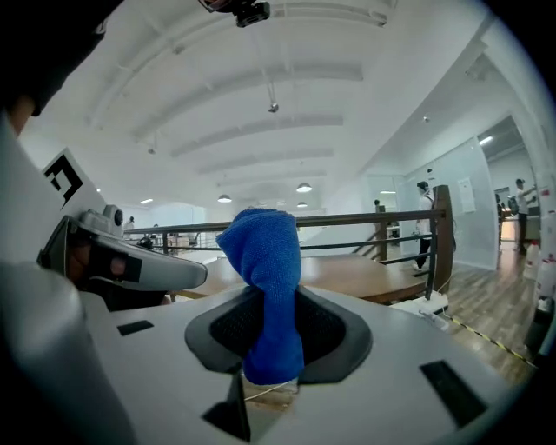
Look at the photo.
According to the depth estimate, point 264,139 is 3.54 m from the camera.
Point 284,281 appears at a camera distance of 0.09 m.
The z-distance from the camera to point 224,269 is 0.65 m.
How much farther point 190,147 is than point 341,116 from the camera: 0.67 m.
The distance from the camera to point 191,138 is 3.07 m.
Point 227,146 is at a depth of 3.65 m.
